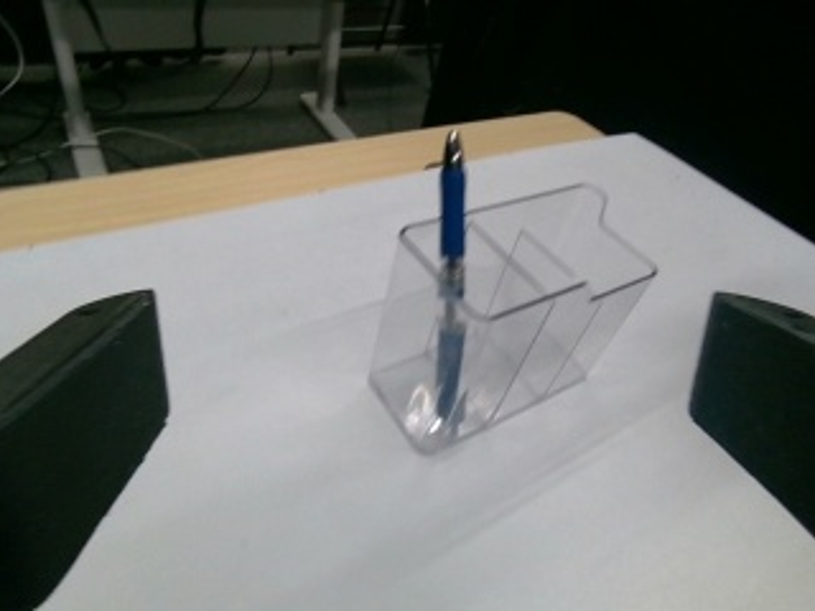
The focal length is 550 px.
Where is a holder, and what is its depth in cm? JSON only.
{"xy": [487, 344], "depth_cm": 22.8}
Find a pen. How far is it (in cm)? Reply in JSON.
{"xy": [449, 367], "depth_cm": 24.1}
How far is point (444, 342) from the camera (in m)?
0.237
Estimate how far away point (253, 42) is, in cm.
154.8
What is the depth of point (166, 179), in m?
0.445
